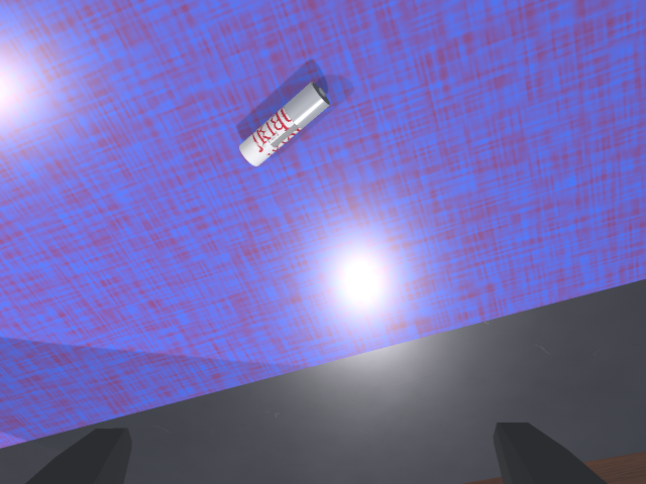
With respect to the gripper tips, the lateral displacement of the spot at pixel 11,446 is 239 mm left.
For the spot at pixel 417,347 versus the battery, the item nearer the tool tip is the battery.
The spot at pixel 111,294 sits 315 mm from the camera.
The along-axis distance from the fingertips to the spot at pixel 11,446 works out to 189 mm.
The tool-frame vertical offset from the gripper line to the spot at pixel 11,446 comes out to 255 mm down.
